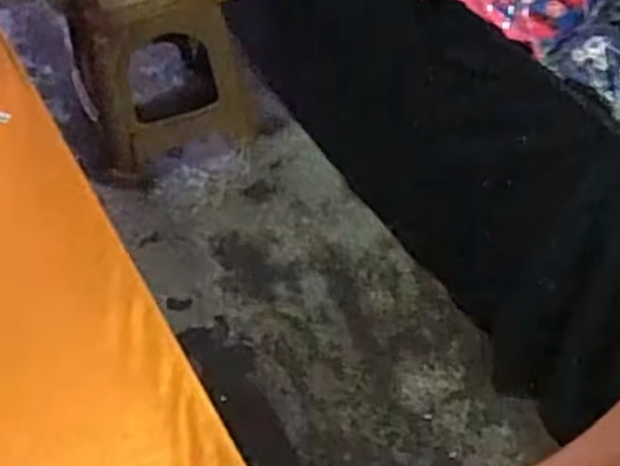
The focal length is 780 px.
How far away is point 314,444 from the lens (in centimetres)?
143.9

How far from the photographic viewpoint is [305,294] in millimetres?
1677

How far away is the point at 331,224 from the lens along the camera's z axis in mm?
1783

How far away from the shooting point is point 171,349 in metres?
0.828

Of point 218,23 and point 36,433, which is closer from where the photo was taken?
point 36,433

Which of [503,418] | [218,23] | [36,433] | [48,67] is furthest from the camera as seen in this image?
[48,67]

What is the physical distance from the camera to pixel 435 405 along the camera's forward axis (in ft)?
4.973

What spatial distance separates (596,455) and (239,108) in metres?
1.558

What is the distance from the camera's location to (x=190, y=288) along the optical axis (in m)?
1.663

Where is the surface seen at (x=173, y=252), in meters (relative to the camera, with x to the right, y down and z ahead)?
(-0.284, 0.037, 1.727)

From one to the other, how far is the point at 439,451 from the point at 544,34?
0.775m

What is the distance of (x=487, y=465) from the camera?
1.433 m

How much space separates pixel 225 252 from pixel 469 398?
0.603m

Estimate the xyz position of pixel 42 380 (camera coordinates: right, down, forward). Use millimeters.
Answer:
(-267, 146, 860)

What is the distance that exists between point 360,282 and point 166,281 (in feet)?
1.307

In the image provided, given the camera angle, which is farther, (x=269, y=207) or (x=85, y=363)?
(x=269, y=207)

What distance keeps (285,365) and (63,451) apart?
0.785 metres

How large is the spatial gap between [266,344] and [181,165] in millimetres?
494

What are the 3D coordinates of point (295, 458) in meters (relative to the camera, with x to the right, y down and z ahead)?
(-0.020, 0.384, 1.416)

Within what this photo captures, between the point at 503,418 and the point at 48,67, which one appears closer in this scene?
the point at 503,418

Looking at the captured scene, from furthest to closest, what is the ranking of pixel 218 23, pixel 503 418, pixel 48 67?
pixel 48 67 > pixel 218 23 > pixel 503 418

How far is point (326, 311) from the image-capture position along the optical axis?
1.654 meters

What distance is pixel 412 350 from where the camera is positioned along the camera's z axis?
159.2cm
